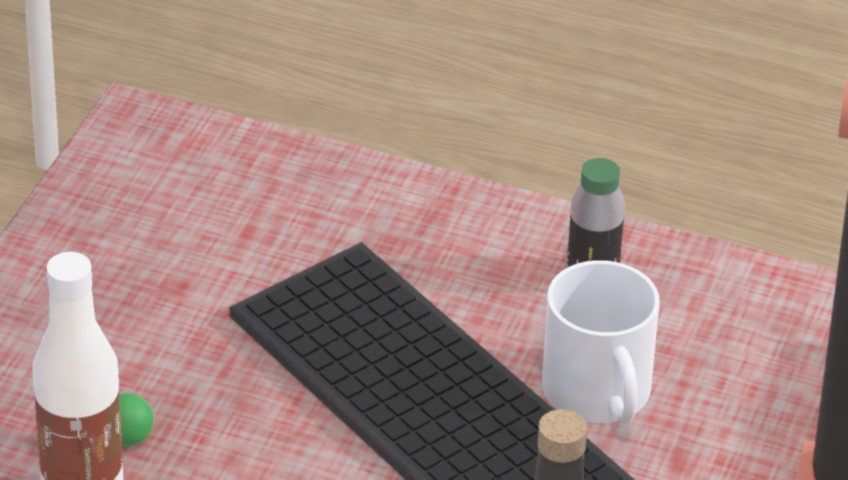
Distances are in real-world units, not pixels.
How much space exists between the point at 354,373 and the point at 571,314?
0.566 feet

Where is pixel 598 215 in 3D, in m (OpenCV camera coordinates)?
(0.135, -0.019, 2.550)

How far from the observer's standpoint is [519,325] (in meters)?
2.57

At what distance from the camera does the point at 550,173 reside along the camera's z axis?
154.79 inches

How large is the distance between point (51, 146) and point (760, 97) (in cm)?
87.4

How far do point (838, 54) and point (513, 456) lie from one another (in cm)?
178.7

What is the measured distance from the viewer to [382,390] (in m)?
2.49

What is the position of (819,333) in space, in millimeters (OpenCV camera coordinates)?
(310, 73, 2574)

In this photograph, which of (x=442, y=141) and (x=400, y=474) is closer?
(x=400, y=474)

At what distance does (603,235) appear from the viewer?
2.56m

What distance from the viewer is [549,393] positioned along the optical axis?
250.2 centimetres

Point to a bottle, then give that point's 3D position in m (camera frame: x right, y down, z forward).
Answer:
[596, 214], at (0.134, -0.020, 2.550)

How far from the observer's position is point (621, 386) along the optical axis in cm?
247.0

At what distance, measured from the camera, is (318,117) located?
4001 millimetres

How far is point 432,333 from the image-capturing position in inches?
100.05

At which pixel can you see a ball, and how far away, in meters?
(134, 419), 2.434 meters

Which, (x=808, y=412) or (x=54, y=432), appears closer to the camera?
(x=54, y=432)

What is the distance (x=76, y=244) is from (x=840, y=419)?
784mm

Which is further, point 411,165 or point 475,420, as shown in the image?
point 411,165
